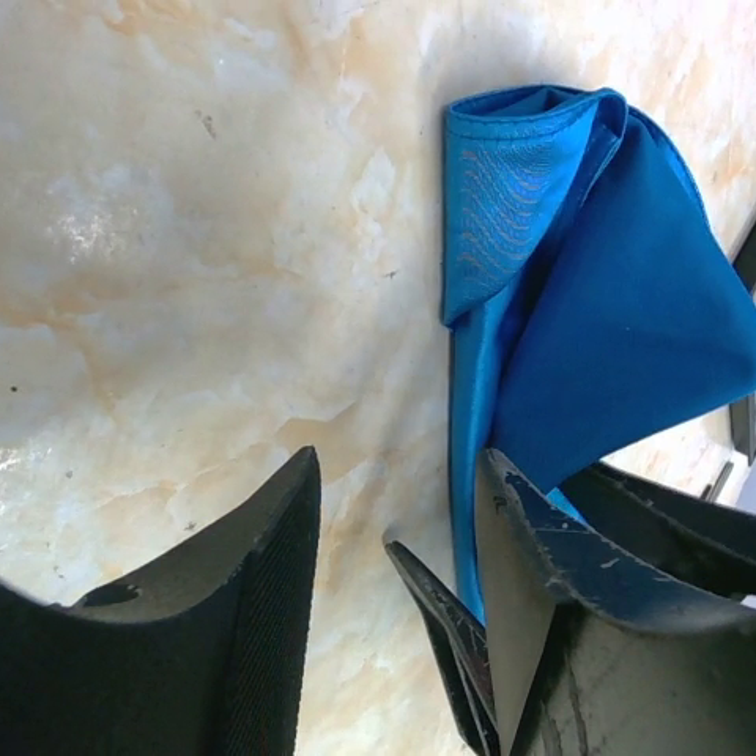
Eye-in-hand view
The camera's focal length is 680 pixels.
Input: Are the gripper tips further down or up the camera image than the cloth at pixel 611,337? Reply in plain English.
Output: The gripper tips are further down in the camera image.
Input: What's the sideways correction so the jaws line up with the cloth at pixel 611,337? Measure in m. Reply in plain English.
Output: Just about 0.073 m right.
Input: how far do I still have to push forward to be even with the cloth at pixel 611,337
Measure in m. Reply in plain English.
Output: 0.079 m or so.
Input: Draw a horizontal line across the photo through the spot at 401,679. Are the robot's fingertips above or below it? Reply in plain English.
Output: The robot's fingertips appear above the spot at 401,679 in the photo.
